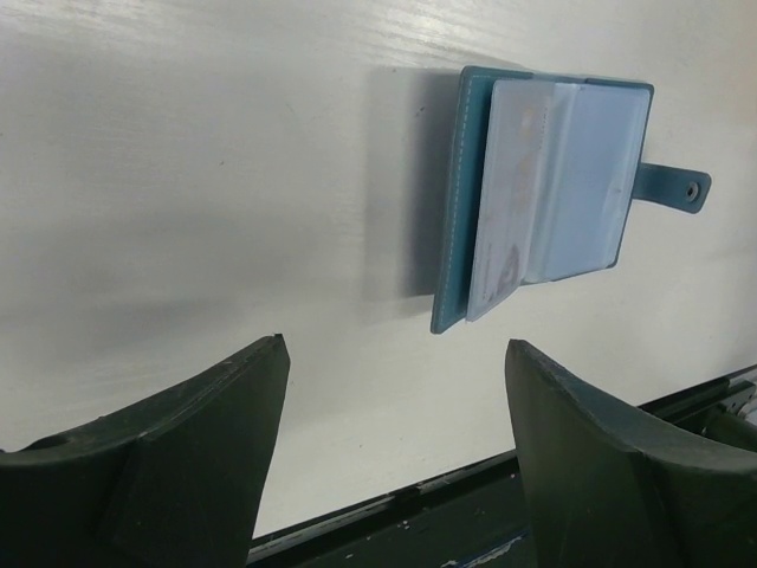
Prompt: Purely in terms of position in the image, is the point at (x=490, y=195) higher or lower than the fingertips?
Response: higher

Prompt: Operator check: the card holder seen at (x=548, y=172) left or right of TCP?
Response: right

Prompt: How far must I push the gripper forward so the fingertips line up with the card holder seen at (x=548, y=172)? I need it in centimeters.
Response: 11.5 cm

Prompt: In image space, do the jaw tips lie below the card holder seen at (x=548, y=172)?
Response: yes

